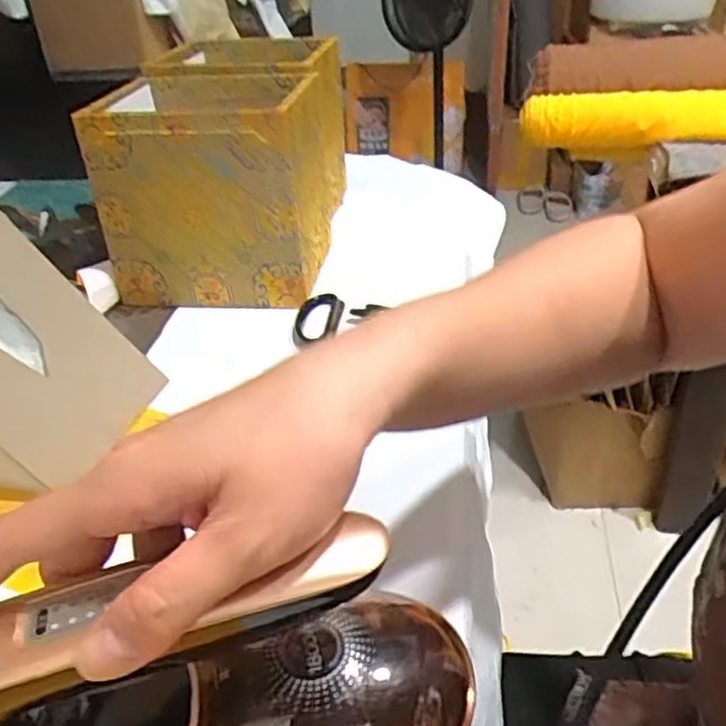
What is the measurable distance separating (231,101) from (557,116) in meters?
0.49

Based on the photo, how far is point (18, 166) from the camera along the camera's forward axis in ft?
4.03

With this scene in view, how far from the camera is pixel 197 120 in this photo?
57.3 centimetres

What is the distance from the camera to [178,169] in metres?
0.59

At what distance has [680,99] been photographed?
3.167 feet

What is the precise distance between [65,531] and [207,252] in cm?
45.4

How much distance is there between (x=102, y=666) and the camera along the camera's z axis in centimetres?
20.3

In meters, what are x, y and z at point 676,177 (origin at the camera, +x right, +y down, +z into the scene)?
(0.408, -0.242, 0.912)

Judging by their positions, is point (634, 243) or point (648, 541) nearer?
point (634, 243)

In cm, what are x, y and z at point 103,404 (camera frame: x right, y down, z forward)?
(-19.1, 3.1, 51.7)

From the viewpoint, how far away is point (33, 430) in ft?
1.53

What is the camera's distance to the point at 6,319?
49.5 centimetres

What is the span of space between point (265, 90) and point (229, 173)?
0.14 metres

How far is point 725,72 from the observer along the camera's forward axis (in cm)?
96.4

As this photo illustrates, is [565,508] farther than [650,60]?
Yes

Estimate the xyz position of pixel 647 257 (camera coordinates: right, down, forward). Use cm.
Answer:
(14.1, -5.2, 34.8)

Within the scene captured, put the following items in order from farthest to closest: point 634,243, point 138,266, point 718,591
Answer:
point 138,266, point 634,243, point 718,591

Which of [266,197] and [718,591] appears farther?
[266,197]

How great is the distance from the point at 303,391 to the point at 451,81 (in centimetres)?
263.0

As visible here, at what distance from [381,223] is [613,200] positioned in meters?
1.78

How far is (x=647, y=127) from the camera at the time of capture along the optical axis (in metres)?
0.96

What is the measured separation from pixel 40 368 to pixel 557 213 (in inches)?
99.15

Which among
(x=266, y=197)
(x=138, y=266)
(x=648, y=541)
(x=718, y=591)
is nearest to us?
(x=718, y=591)
